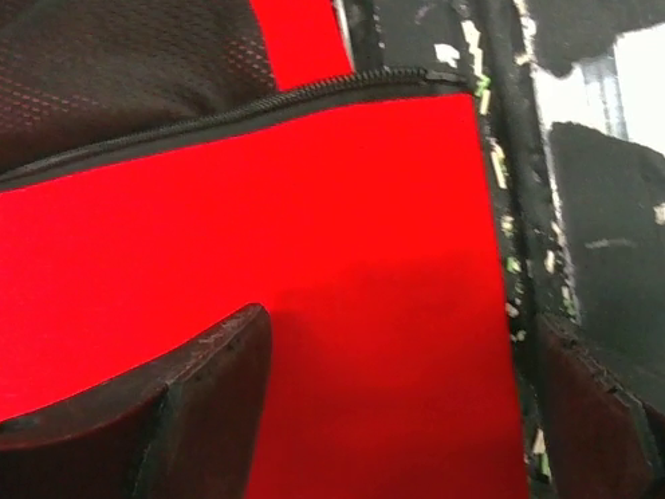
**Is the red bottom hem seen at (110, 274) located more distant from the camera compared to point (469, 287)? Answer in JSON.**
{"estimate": true}

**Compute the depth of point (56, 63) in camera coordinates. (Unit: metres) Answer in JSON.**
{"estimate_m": 0.178}

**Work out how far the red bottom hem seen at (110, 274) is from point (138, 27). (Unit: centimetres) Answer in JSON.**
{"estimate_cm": 7.1}

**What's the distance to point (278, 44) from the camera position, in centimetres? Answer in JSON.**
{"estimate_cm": 16.1}

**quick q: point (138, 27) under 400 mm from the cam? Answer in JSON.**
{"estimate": true}

